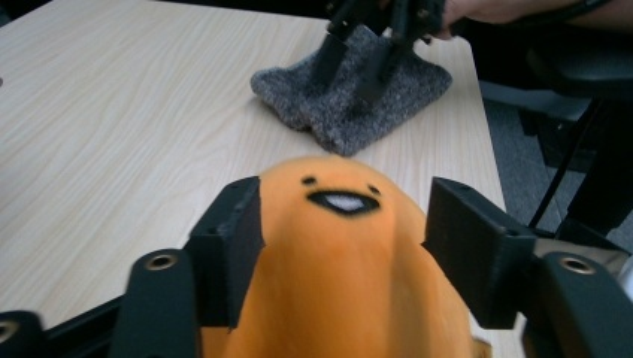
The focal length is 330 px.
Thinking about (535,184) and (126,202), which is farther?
(535,184)

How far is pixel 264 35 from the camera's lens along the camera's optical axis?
42.0 cm

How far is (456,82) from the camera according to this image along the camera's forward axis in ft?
1.18

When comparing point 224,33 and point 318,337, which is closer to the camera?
point 318,337

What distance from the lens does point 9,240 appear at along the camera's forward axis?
219 millimetres

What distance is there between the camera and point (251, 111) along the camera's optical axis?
0.32m

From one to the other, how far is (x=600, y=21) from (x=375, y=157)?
0.24 meters

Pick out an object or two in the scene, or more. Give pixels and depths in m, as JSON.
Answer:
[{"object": "plush", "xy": [351, 284], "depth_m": 0.095}]

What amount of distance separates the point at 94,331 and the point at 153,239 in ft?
0.56

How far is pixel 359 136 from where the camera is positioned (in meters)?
0.28

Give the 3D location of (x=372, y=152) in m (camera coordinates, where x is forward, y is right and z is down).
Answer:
(0.284, 0.049, -0.023)

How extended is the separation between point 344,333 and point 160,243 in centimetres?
16.8

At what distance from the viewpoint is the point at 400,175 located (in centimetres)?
26.7

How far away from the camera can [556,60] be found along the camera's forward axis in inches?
11.54

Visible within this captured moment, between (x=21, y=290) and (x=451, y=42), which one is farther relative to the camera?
(x=451, y=42)

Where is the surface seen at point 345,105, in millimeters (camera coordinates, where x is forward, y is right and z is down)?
(282, 25, -64)

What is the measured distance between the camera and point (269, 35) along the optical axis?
42.0cm

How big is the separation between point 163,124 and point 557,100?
1.50 meters
